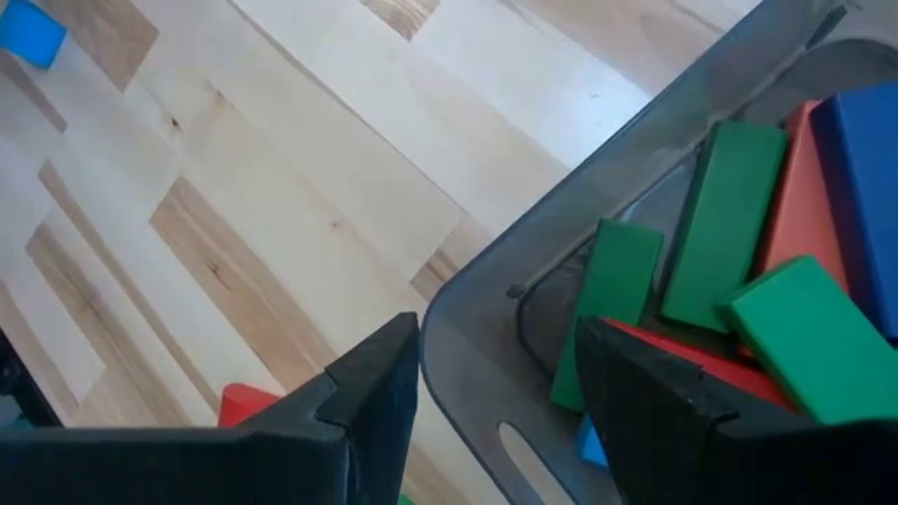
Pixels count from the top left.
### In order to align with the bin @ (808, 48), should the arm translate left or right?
From what I can see, right.

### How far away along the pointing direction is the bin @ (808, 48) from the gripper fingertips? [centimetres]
The bin @ (808, 48) is 9.0 centimetres ahead.

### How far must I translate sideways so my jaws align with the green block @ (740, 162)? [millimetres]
I'd say 90 millimetres right.

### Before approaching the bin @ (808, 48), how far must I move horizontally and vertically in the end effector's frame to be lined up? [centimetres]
It's 12.2 centimetres right and 6.9 centimetres up in the gripper's frame.

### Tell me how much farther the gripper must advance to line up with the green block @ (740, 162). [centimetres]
About 6.5 centimetres.

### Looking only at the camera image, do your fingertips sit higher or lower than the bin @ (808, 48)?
The fingertips are lower in the camera image.

